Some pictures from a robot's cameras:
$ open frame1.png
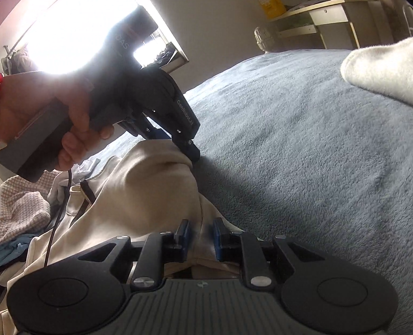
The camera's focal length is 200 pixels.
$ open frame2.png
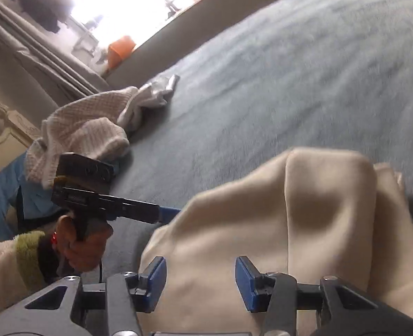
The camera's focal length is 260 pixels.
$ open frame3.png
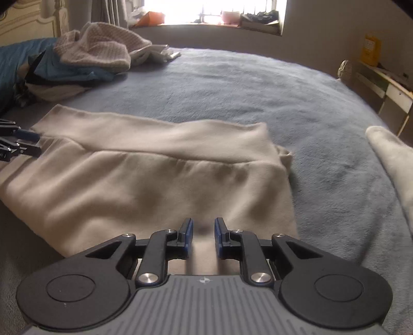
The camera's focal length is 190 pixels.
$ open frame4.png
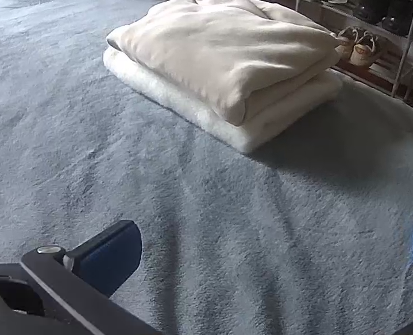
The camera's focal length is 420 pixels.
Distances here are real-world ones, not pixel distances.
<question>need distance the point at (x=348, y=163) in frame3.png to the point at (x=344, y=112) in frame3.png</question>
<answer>28.5 cm</answer>
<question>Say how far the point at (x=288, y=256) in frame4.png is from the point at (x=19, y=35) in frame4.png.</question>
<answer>63.5 cm</answer>
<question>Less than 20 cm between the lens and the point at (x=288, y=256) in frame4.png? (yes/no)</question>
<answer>no</answer>
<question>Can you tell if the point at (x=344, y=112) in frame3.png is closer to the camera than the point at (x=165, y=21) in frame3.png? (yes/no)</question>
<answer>yes</answer>
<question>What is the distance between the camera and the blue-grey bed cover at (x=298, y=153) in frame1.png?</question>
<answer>16.8 cm</answer>
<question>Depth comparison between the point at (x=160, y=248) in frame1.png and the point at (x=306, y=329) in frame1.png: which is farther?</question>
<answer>the point at (x=160, y=248) in frame1.png</answer>
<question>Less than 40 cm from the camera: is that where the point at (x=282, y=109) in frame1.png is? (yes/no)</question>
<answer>yes</answer>
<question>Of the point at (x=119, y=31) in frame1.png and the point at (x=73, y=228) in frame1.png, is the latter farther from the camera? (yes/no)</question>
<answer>yes</answer>
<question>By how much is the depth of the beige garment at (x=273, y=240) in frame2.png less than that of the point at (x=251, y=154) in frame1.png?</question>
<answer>3.7 cm</answer>
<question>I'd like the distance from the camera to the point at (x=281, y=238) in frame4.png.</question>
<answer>40.4 cm</answer>
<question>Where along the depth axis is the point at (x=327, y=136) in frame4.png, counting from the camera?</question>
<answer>53.2 cm</answer>
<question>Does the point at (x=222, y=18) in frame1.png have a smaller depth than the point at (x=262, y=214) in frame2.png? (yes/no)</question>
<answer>no</answer>
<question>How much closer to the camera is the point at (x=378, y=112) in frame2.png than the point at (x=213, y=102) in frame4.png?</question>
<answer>23.8 cm</answer>
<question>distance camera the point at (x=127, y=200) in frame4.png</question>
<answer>43.7 cm</answer>
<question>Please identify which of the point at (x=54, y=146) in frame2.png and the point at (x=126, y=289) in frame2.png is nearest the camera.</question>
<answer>the point at (x=126, y=289) in frame2.png</answer>
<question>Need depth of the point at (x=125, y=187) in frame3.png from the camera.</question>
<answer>18.7 cm</answer>
